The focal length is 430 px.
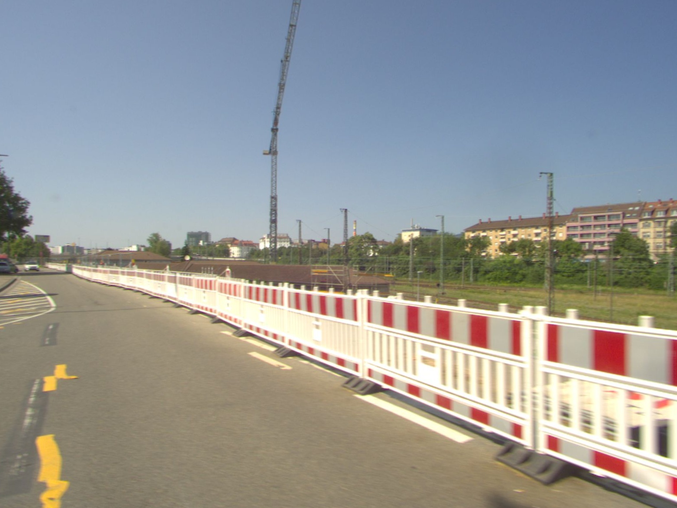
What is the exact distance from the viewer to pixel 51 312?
1247 centimetres

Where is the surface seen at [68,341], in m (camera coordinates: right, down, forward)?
(-5.21, 1.61, 7.97)

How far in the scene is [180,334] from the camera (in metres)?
8.59

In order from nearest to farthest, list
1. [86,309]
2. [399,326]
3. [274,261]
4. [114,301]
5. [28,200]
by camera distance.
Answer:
[399,326] → [86,309] → [114,301] → [28,200] → [274,261]

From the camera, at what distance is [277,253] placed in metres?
76.4

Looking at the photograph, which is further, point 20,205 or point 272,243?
point 272,243

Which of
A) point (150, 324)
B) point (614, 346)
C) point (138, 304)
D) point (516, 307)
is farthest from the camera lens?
point (516, 307)

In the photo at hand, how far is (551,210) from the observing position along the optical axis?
143 ft

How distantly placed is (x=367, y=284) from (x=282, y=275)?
13.9 meters

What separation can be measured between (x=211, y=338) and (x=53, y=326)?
182 inches

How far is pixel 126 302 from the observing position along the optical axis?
15.5 m

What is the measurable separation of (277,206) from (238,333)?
69.4 metres

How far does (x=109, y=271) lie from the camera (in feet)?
86.7

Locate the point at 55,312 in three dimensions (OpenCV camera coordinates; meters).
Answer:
(-8.59, 1.70, 12.53)

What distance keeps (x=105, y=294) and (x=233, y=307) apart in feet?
43.2

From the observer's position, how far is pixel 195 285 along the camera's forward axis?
12.3 meters

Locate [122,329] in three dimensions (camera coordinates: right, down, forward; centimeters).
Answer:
(-486, 162, 935)

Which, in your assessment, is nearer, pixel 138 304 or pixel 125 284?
pixel 138 304

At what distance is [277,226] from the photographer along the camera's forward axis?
251 ft

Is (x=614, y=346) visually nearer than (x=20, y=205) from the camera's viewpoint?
Yes

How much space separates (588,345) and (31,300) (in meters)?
33.2

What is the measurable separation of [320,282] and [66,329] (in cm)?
4098

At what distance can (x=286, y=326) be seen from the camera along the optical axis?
22.7ft
